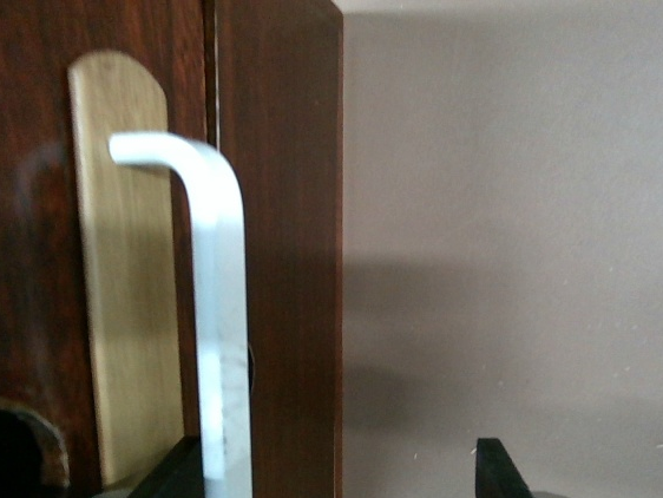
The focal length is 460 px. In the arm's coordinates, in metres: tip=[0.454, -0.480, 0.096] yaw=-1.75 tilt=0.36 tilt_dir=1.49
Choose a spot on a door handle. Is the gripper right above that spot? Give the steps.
Door handle: at (143, 296)
Where the gripper would land: (415, 375)
Offset right in the picture ≈ -0.040 m
Offset up in the picture ≈ 0.064 m
Picture right, in the arm's axes = (cos(yaw), sin(yaw)) = (cos(-1.75), sin(-1.75)) = (-0.178, -0.984)
Picture up, in the arm's axes = (-sin(yaw), cos(yaw)) = (0.984, -0.178)
Move = offset right * picture right + offset up * picture up = -0.040 * (-0.178, -0.984) + 0.064 * (0.984, -0.178) = (0.070, 0.028) m
Goal = tip + move = (0.454, -0.480) + (0.070, 0.028) = (0.524, -0.452) m
Distance to move = sqrt(0.070^2 + 0.028^2) = 0.075 m
Lined up (within 0.02 m)? 0.075 >= 0.02, so no
